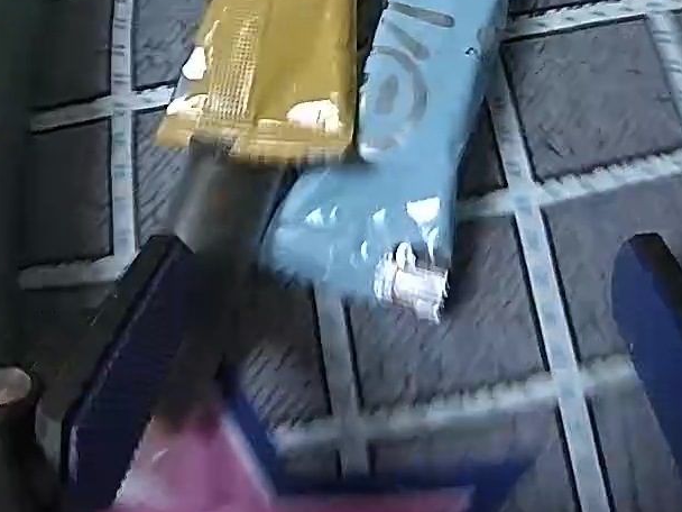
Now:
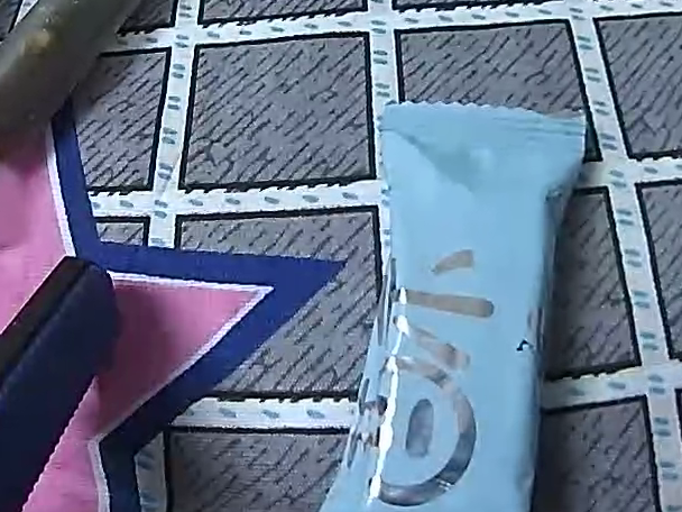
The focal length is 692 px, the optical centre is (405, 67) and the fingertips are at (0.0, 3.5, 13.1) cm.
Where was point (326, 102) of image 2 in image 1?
[487, 297]
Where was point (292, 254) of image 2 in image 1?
[486, 459]
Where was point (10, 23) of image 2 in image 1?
[108, 232]
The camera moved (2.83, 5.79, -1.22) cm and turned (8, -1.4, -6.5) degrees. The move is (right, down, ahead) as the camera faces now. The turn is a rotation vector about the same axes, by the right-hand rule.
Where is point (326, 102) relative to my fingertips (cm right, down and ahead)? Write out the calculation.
In image 1: (487, 297)
Lens distortion: small
Without the rotation = (487, 297) rotated by (-8, 1.4, 6.5) degrees = (476, 420)
Disparity in y = 420 - 102 = 318 px
Pixels from centre = 420 - 67 = 353 px
Depth = (focal length * move down - pixels from centre * move ahead) / disparity = (692 * 5.79 - 353 * (-1.22)) / 318 = (4006.68 - (-430.66)) / 318 = 4437.34 / 318 = 14.0 cm
Right of the camera = (x - centre x) * depth / focal length = (326 - 405) * 14.0 / 692 = -1.6 cm
Down from the camera = (y - centre y) * depth / focal length = (102 - 67) * 14.0 / 692 = 0.7 cm
From the fingertips = (right, down, depth) - fingertips = (-1.6, 0.7, 14.0) - (0.0, 3.5, 13.1) = (-1.6, -2.8, 0.9) cm
If I closed now, would that point be between the fingertips? no
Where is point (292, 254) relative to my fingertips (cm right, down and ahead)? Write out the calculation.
In image 1: (486, 459)
Lens distortion: too large to triangulate
Estimated depth ≈ 11.6 cm
Right of the camera = (x - centre x) * depth / focal length = (292 - 405) * 11.6 / 692 = -1.9 cm
Down from the camera = (y - centre y) * depth / focal length = (254 - 67) * 11.6 / 692 = 3.1 cm
From the fingertips = (right, down, depth) - fingertips = (-1.9, 3.1, 11.6) - (0.0, 3.5, 13.1) = (-1.9, -0.4, -1.5) cm
If I closed now, would that point be between the fingertips? yes
